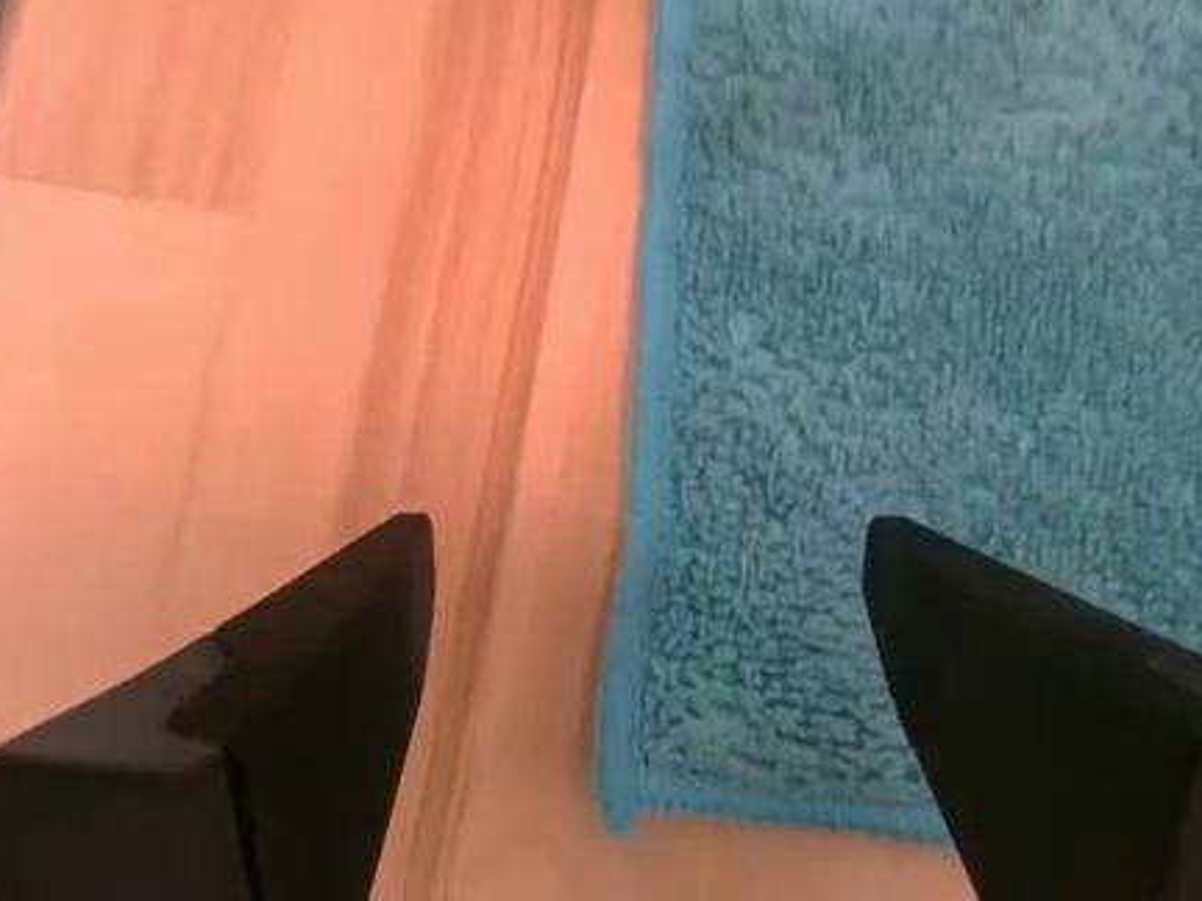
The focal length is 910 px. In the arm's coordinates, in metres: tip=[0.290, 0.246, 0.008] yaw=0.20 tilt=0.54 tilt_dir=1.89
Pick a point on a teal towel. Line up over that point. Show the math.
Teal towel: at (1058, 262)
Spot straight below the gripper: (670, 559)
Offset right in the image ≈ 0.057 m
Offset up in the image ≈ 0.043 m
Image right, in the arm's axes = (cos(yaw), sin(yaw)) = (cos(0.20), sin(0.20)) = (0.980, 0.199)
Image up, in the arm's axes = (-sin(yaw), cos(yaw)) = (-0.199, 0.980)
Move = offset right × image right + offset up × image up = 0.057 × (0.980, 0.199) + 0.043 × (-0.199, 0.980) = (0.047, 0.053) m
New position = tip + move = (0.290, 0.246) + (0.047, 0.053) = (0.337, 0.299) m
Distance to move = √(0.047² + 0.053²) = 0.071 m
Lined up to begin with (within 0.02 m)? 0.071 ≥ 0.02, so no
